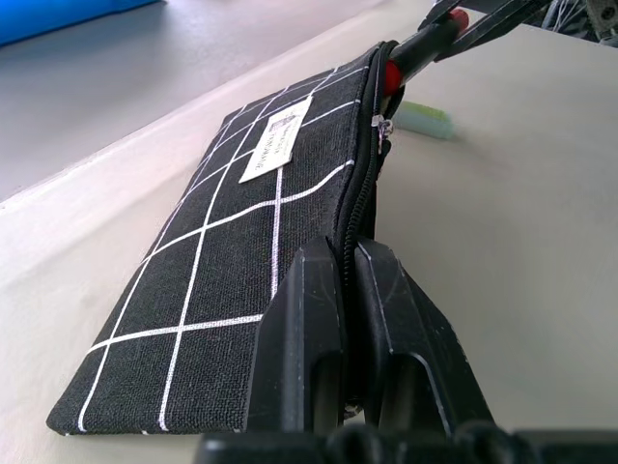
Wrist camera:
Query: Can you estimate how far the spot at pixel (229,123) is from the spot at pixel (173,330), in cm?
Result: 14.6 centimetres
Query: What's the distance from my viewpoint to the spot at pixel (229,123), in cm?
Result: 23.5 centimetres
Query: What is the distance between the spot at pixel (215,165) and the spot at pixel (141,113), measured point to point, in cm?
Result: 15.0 centimetres
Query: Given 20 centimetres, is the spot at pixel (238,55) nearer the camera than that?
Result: No
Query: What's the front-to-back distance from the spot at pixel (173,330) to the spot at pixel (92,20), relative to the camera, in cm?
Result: 29.7 centimetres
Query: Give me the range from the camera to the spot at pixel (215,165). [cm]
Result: 19.8 centimetres
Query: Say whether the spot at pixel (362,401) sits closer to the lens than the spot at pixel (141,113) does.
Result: Yes
